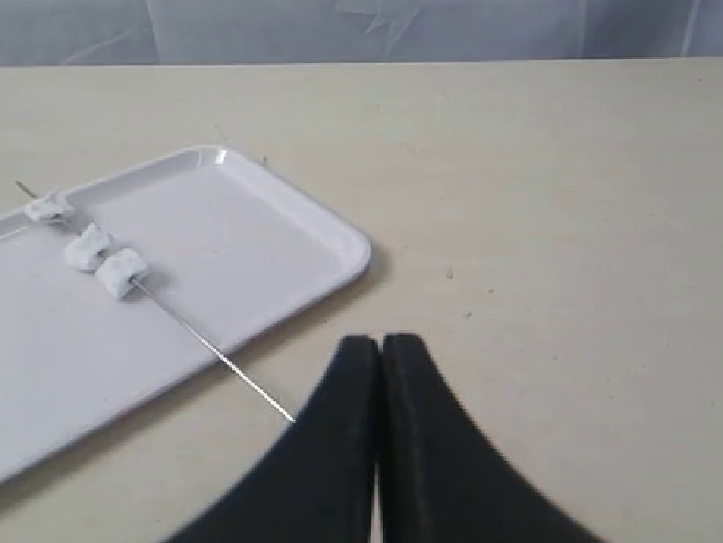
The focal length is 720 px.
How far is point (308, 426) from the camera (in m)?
0.087
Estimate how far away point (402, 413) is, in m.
0.090
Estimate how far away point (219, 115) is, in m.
0.587
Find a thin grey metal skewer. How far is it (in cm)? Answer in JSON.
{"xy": [163, 305], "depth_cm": 39.3}
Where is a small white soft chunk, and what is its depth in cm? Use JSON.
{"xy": [125, 267], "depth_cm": 41.9}
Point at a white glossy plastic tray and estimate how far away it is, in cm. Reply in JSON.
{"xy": [32, 357], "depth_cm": 36.3}
